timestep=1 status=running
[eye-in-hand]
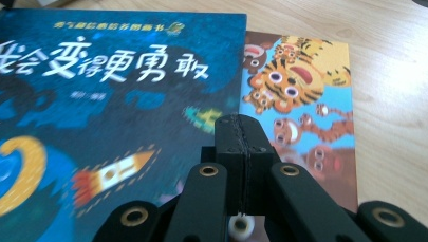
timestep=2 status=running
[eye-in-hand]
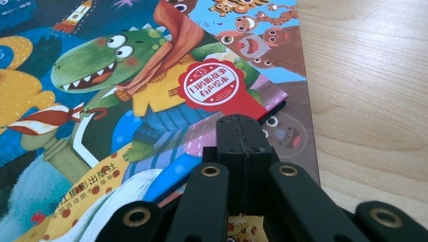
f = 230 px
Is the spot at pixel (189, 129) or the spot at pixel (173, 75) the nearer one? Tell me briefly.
Looks like the spot at pixel (189, 129).

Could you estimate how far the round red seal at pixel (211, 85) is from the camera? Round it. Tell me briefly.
Depth: 11 centimeters.

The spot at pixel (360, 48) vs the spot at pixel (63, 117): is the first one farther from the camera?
Yes

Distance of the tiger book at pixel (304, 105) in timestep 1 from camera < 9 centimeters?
No

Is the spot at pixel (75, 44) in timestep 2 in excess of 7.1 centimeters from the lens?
Yes

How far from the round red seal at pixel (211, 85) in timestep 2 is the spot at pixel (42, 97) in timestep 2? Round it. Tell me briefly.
roughly 9 centimeters

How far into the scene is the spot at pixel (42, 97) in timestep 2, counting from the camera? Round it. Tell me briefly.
Somewhere near 12 centimeters.

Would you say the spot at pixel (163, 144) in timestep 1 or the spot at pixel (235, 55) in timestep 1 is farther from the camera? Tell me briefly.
Farther: the spot at pixel (235, 55) in timestep 1

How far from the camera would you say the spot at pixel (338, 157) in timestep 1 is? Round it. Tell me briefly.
12 centimeters or so.

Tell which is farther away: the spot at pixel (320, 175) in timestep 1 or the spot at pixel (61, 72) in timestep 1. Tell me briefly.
Probably the spot at pixel (61, 72) in timestep 1.

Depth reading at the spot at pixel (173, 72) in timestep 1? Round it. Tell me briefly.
Maybe 15 centimeters.

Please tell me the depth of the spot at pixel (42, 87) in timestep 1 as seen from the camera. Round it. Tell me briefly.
Around 15 centimeters.

